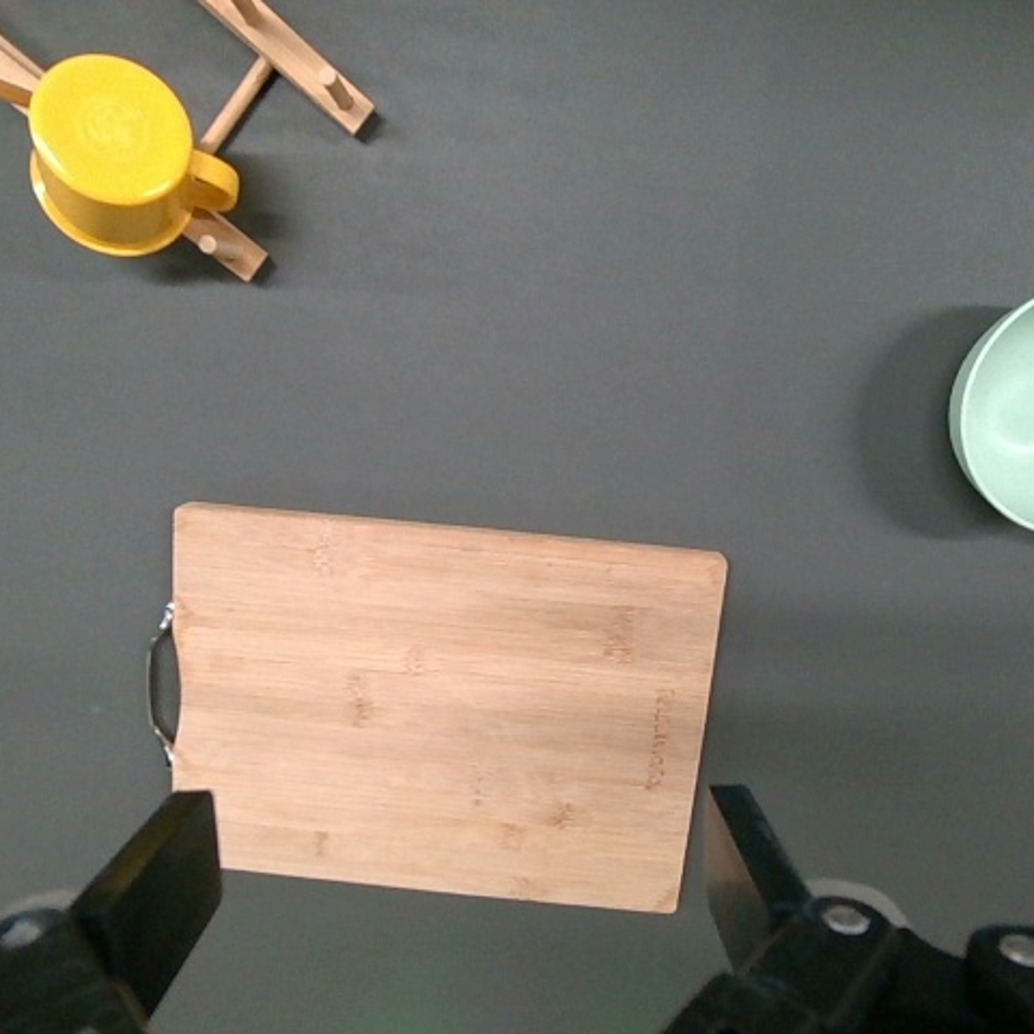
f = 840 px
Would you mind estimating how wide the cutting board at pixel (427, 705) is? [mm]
The cutting board at pixel (427, 705): about 323 mm.
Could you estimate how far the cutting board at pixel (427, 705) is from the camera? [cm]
51.5 cm, roughly.
